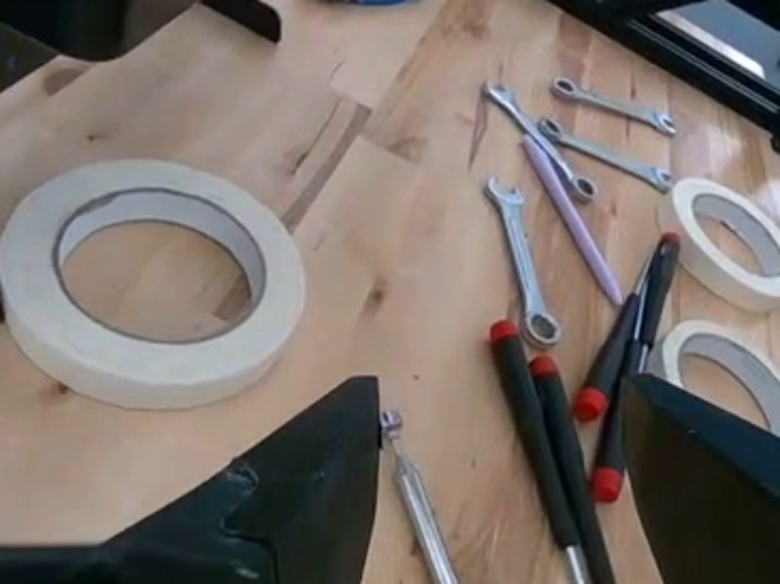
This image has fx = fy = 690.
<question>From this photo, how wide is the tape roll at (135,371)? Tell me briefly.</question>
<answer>About 111 millimeters across.</answer>
